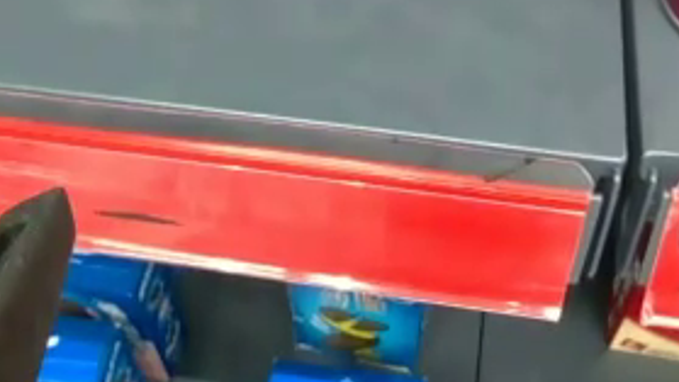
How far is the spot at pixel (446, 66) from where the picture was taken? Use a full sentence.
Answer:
From the viewpoint of this photo, the spot at pixel (446, 66) is 23.3 cm away.
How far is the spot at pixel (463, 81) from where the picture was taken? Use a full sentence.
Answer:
From the viewpoint of this photo, the spot at pixel (463, 81) is 22.9 cm away.
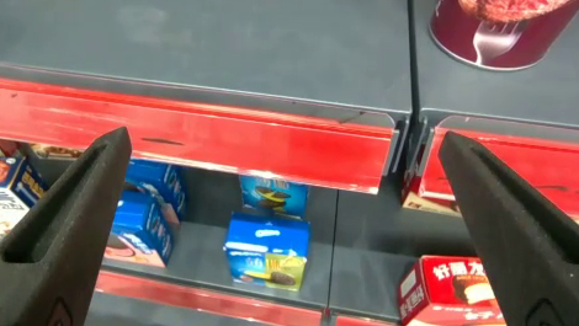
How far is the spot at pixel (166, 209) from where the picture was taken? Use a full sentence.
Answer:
From the viewpoint of this photo, the spot at pixel (166, 209) is 57.6 cm away.
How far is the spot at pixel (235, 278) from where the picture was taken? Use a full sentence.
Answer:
From the viewpoint of this photo, the spot at pixel (235, 278) is 56.8 cm away.
